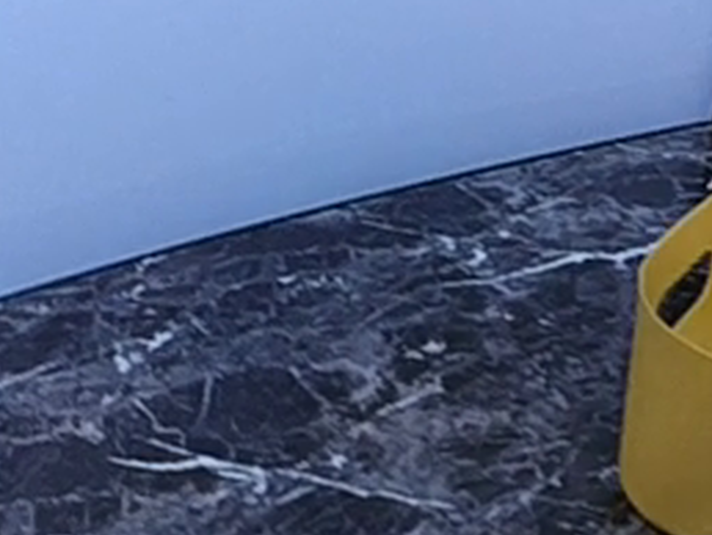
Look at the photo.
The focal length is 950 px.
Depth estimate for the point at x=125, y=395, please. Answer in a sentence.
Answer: The z-distance from the camera to the point at x=125, y=395 is 496 mm.
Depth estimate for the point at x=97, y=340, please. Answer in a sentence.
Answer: The z-distance from the camera to the point at x=97, y=340 is 538 mm.
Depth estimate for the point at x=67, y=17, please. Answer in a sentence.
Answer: The z-distance from the camera to the point at x=67, y=17 is 546 mm.
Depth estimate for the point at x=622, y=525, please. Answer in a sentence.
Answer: The z-distance from the camera to the point at x=622, y=525 is 423 mm.
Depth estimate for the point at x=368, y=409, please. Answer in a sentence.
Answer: The z-distance from the camera to the point at x=368, y=409 is 492 mm.
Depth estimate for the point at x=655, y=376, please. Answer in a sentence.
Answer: The z-distance from the camera to the point at x=655, y=376 is 374 mm.
